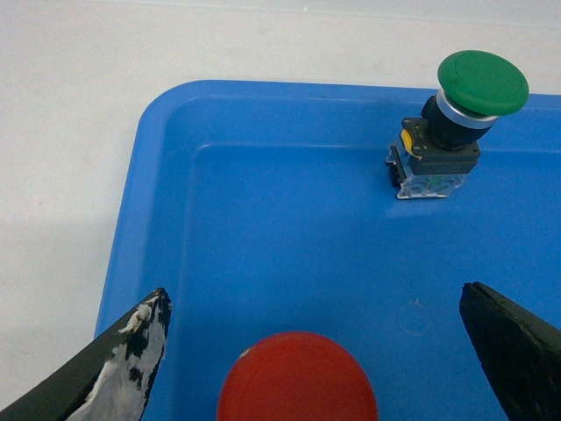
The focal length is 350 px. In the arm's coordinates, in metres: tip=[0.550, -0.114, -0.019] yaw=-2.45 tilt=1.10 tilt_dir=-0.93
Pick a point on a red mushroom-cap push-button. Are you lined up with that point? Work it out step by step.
Red mushroom-cap push-button: at (296, 378)
Going straight down, the gripper lands at: (294, 345)
Gap right in the image ≈ -0.008 m
Gap up in the image ≈ -0.023 m
Image right, in the arm's axes = (cos(yaw), sin(yaw)) = (cos(-2.45), sin(-2.45)) = (-0.770, -0.638)
Image up, in the arm's axes = (-sin(yaw), cos(yaw)) = (0.638, -0.770)
Move = gap right × image right + gap up × image up = -0.008 × (-0.770, -0.638) + (-0.023) × (0.638, -0.770) = (-0.009, 0.023) m
Goal = tip + move = (0.550, -0.114) + (-0.009, 0.023) = (0.541, -0.091) m
Distance to move = √((-0.009)² + 0.023²) = 0.025 m
Lined up (within 0.02 m)? 0.025 ≥ 0.02, so no
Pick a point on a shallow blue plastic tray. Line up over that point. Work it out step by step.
Shallow blue plastic tray: at (264, 219)
Going straight down, the gripper lands at: (294, 345)
Gap right in the image ≈ -0.014 m
Gap up in the image ≈ 0.063 m
Image right, in the arm's axes = (cos(yaw), sin(yaw)) = (cos(-2.45), sin(-2.45)) = (-0.770, -0.638)
Image up, in the arm's axes = (-sin(yaw), cos(yaw)) = (0.638, -0.770)
Move = gap right × image right + gap up × image up = -0.014 × (-0.770, -0.638) + 0.063 × (0.638, -0.770) = (0.051, -0.040) m
Goal = tip + move = (0.550, -0.114) + (0.051, -0.040) = (0.601, -0.154) m
Distance to move = √(0.051² + (-0.040)²) = 0.065 m
Lined up before moving (within 0.02 m)? 0.065 ≥ 0.02, so no
